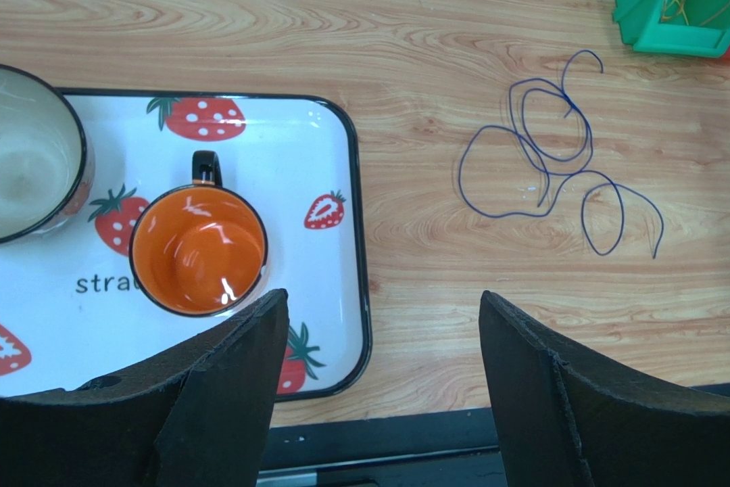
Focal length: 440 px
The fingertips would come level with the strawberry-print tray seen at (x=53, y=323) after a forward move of 8.8cm.
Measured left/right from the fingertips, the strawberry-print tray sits 25.9cm left.
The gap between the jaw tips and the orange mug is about 26.3cm.
